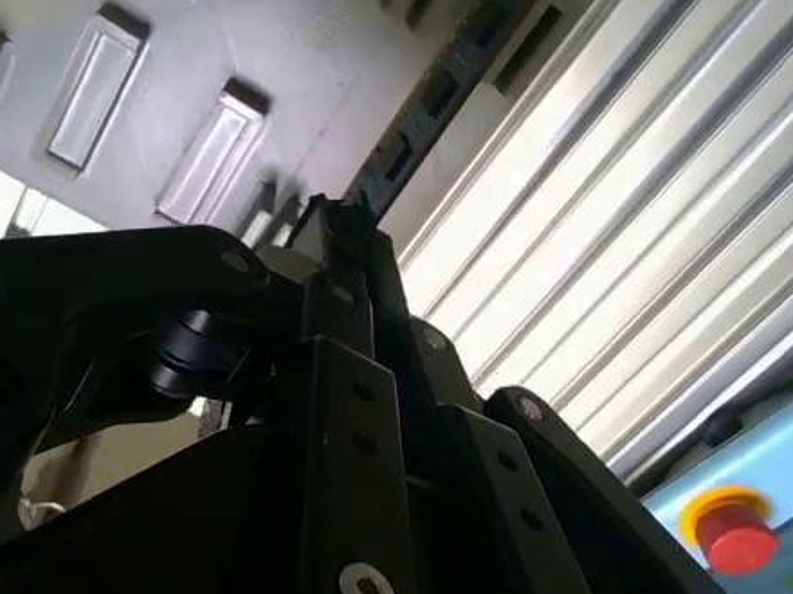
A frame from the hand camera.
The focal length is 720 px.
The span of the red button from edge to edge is 1.0 in.
